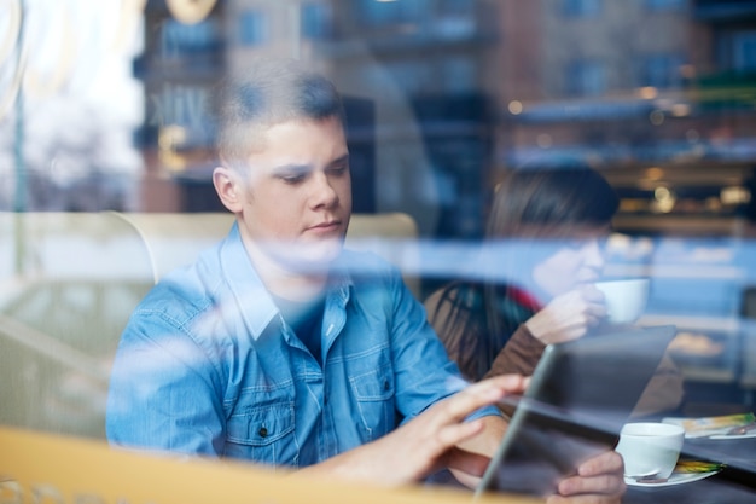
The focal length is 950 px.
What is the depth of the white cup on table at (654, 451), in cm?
121.4
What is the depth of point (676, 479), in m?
1.235
